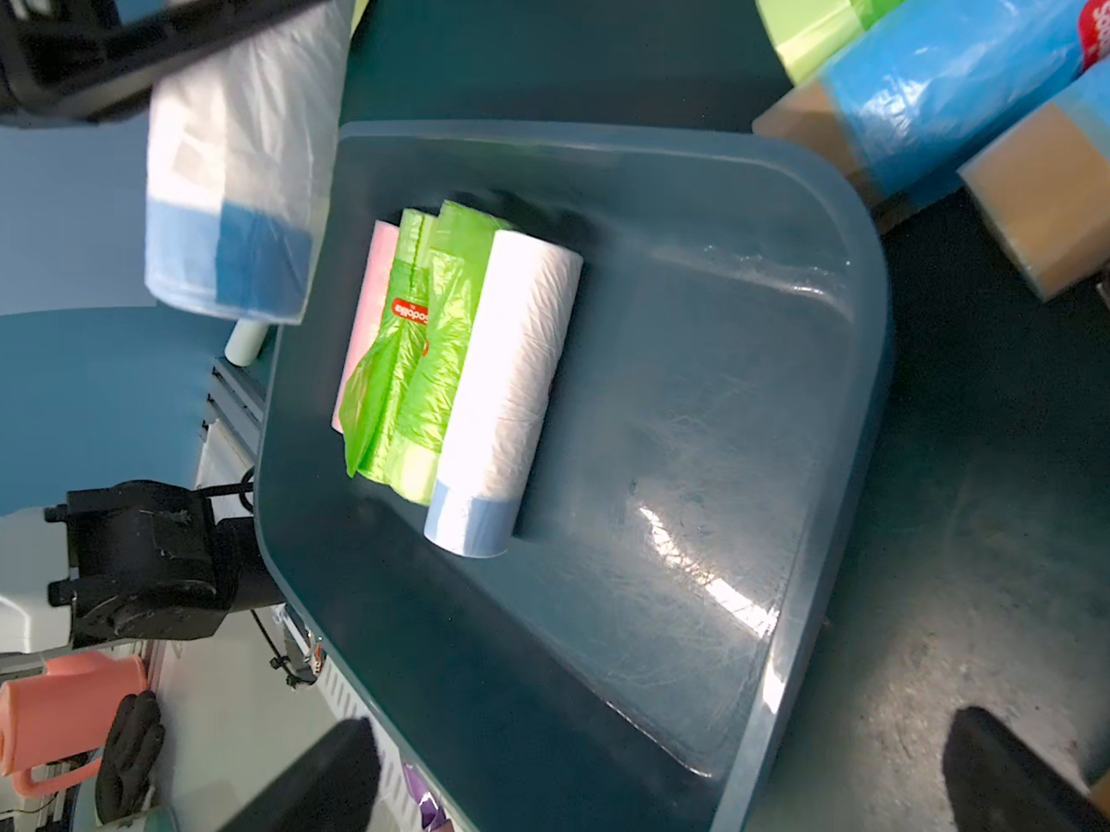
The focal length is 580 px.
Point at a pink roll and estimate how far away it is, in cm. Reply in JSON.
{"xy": [381, 254], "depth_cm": 34.9}
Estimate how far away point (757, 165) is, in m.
0.164
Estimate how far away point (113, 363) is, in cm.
58.1
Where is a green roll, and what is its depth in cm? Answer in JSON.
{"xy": [461, 236], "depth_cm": 29.2}
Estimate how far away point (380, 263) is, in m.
0.350
